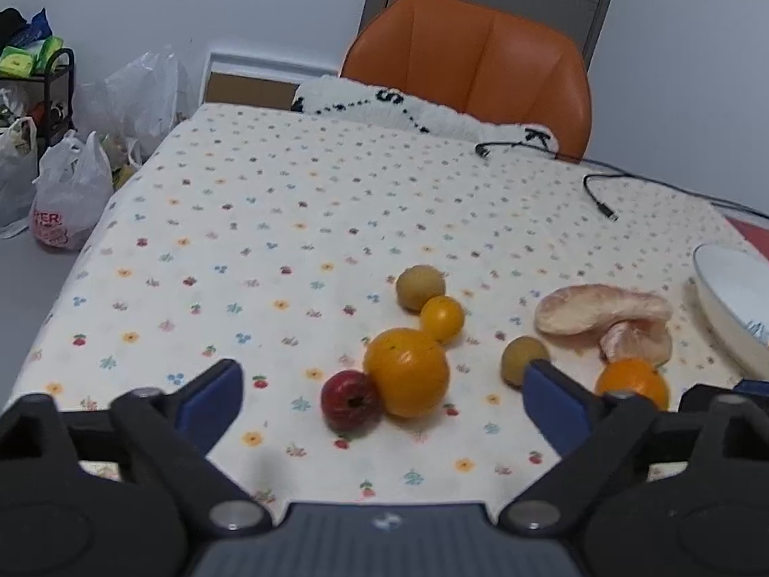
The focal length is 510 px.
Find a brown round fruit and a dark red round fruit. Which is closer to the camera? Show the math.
Brown round fruit: pixel (522, 345), depth ~ 25.4 cm
Dark red round fruit: pixel (351, 404), depth ~ 20.1 cm
Compare the depths: 20.1 < 25.4
Closer to the camera: dark red round fruit
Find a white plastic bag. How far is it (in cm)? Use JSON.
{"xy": [74, 188], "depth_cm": 121.5}
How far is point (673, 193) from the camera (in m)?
0.665
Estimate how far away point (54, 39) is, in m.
1.351
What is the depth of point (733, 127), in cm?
110.5
